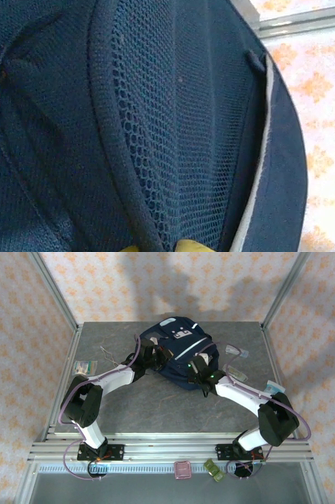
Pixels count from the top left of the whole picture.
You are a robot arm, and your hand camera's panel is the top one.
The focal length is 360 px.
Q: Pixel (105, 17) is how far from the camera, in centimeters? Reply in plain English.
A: Pixel (105, 17) appears at a camera distance of 8.8 cm.
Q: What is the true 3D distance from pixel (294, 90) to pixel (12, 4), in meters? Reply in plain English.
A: The distance separating pixel (294, 90) and pixel (12, 4) is roughly 0.658 m.
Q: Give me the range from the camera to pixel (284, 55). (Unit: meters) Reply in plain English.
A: Pixel (284, 55) lies at roughly 0.738 m from the camera.
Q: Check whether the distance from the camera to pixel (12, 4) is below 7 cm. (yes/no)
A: No
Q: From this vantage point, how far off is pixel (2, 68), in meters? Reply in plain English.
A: The depth of pixel (2, 68) is 0.122 m.
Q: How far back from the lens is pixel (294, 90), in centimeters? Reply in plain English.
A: In this image, the depth of pixel (294, 90) is roughly 71.2 cm.
